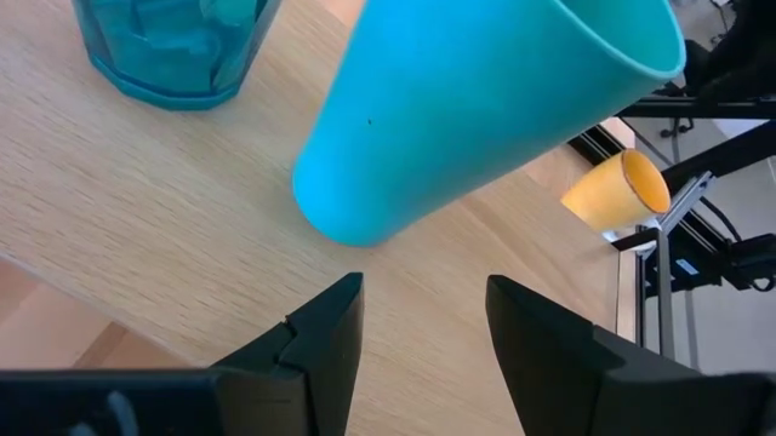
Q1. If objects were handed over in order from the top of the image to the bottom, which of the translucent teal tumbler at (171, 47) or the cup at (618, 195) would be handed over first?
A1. the translucent teal tumbler

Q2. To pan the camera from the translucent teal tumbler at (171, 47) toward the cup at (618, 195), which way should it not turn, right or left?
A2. left

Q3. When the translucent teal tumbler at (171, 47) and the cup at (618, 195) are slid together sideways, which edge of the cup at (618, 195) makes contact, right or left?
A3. left

